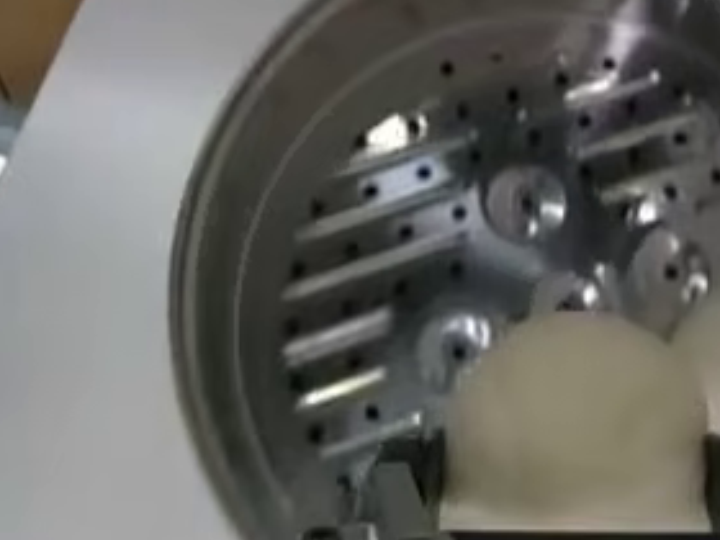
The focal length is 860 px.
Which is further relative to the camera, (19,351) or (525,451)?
(19,351)

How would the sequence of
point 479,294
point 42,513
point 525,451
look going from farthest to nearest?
point 42,513
point 479,294
point 525,451

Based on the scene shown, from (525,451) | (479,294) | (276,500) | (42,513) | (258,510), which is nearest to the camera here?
(525,451)

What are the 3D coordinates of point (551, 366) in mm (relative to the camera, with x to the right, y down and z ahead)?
(52, 26, 228)

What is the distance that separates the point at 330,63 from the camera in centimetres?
36.3

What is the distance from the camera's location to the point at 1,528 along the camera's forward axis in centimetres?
50.8

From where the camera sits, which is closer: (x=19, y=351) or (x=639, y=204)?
(x=639, y=204)

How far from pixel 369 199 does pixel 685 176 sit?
14.4cm

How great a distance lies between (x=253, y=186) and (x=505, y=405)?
0.165m

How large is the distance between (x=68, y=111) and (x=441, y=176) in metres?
0.288

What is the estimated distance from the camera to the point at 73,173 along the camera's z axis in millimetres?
558

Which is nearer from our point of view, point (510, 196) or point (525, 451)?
point (525, 451)

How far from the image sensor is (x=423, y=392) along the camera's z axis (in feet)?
1.186

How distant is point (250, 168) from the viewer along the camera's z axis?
34.6 cm

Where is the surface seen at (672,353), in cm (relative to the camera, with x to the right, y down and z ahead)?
(8.7, 2.4, 22.8)

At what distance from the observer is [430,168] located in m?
0.384

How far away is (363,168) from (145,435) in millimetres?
223

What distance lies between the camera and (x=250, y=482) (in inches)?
12.37

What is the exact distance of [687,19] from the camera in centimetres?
36.5

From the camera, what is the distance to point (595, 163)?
1.238 ft

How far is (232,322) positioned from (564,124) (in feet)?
0.556

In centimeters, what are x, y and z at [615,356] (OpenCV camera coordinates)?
(7.0, 2.4, 22.5)

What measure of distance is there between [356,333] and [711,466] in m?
0.185
